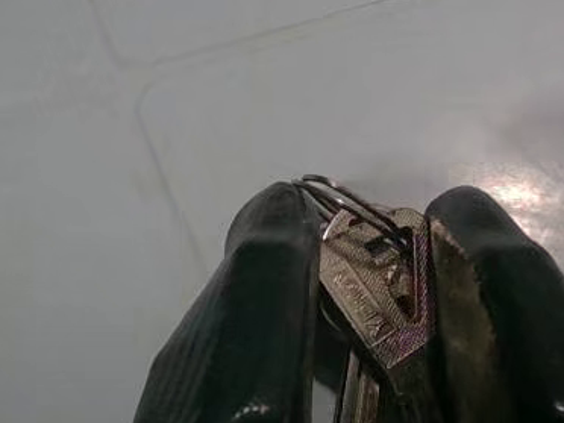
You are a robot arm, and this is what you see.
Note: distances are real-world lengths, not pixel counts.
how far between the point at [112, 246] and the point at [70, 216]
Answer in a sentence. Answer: The direct distance between the point at [112, 246] and the point at [70, 216] works out to 1.2 centimeters.
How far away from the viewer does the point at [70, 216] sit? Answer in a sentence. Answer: In this image, the depth of the point at [70, 216] is roughly 11.9 centimeters.
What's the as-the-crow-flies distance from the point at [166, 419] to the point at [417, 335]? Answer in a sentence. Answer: The point at [166, 419] and the point at [417, 335] are 4.1 centimeters apart.
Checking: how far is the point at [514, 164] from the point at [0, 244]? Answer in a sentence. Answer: The point at [0, 244] lies at a distance from the point at [514, 164] of about 9.8 centimeters.
